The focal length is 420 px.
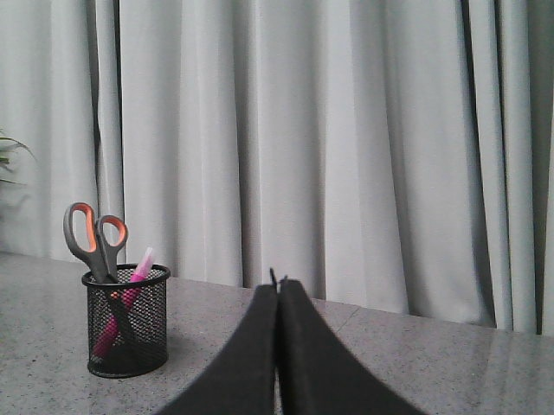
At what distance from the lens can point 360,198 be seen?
2.093 ft

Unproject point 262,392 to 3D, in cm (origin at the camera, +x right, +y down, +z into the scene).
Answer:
(-0.3, 3.0, 6.5)

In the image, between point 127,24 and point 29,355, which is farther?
point 127,24

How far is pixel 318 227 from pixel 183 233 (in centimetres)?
28.1

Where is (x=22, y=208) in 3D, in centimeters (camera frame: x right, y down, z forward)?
(-59.1, 2.4, 97.9)

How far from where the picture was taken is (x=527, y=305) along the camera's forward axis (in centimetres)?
57.8

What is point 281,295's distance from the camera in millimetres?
103

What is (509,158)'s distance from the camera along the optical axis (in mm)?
581

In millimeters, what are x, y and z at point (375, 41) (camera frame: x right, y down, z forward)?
(144, -237, 644)

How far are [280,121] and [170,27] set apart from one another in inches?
12.28

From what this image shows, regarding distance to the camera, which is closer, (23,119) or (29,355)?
(29,355)

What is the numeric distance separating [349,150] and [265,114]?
15.4 centimetres

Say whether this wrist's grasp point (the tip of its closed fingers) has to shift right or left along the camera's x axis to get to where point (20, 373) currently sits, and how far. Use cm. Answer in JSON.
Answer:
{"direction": "left", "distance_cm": 26.1}

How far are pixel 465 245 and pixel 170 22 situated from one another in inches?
25.73

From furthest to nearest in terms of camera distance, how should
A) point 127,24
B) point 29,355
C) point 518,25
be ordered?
1. point 127,24
2. point 518,25
3. point 29,355

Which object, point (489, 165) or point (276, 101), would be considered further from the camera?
point (276, 101)

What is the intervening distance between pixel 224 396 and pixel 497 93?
24.75 inches

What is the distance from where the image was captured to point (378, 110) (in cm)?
64.2

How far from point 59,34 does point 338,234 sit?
700 millimetres

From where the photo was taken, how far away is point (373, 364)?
45.7cm

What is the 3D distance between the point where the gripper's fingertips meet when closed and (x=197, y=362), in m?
0.379

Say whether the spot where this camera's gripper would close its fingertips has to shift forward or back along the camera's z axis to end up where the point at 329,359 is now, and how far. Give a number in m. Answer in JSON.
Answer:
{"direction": "back", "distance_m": 0.042}

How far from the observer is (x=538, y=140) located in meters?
0.583

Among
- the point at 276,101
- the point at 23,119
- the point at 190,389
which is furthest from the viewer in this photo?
the point at 23,119

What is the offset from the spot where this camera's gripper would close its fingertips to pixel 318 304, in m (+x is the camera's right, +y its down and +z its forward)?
(0.059, 0.131, 0.533)

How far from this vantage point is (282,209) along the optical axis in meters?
0.706

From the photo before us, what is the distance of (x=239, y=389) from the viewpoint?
67 millimetres
